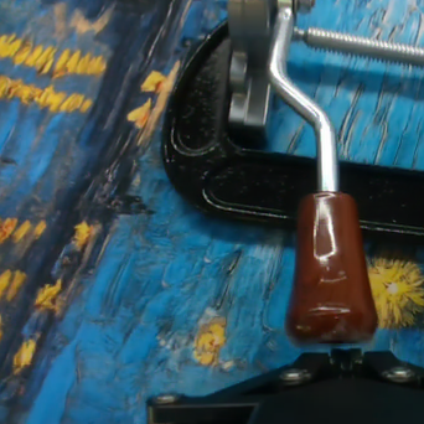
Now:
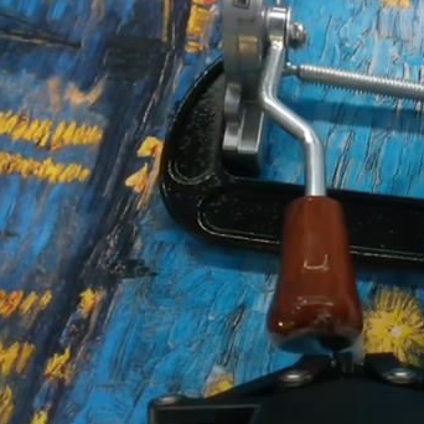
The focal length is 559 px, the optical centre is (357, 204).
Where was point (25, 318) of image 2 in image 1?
[18, 246]
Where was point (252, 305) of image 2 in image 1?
[248, 251]
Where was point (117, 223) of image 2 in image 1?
[116, 158]
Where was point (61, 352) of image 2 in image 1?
[52, 283]
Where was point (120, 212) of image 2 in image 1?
[120, 147]
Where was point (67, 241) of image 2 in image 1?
[65, 171]
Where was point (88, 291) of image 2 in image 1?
[83, 224]
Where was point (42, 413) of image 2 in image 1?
[31, 342]
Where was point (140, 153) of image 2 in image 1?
[144, 87]
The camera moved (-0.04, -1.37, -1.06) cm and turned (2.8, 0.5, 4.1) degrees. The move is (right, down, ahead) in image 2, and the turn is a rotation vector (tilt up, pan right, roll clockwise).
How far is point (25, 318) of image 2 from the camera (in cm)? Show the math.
Match in image 1: (18, 246)
Lens distortion: small
With the camera's turn undone = (18, 246) rotated by (-2.8, -0.5, -4.1) degrees = (14, 299)
Disparity in y = 299 - 318 = -19 px
Pixels from centre = 299 - 204 = 95 px
Depth = (focal length * move down - pixels from centre * move ahead) / disparity = (559 * (-1.37) - 95 * (-1.06)) / (-19) = (-765.83 - (-100.7)) / (-19) = -665.13 / (-19) = 35.0 cm
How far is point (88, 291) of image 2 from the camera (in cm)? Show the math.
Match in image 1: (83, 224)
Lens distortion: small
With the camera's turn undone = (83, 224) rotated by (-2.8, -0.5, -4.1) degrees = (79, 271)
Disparity in y = 271 - 291 = -20 px
Pixels from centre = 271 - 204 = 67 px
Depth = (focal length * move down - pixels from centre * move ahead) / disparity = (559 * (-1.37) - 67 * (-1.06)) / (-20) = (-765.83 - (-71.02)) / (-20) = -694.81 / (-20) = 34.7 cm
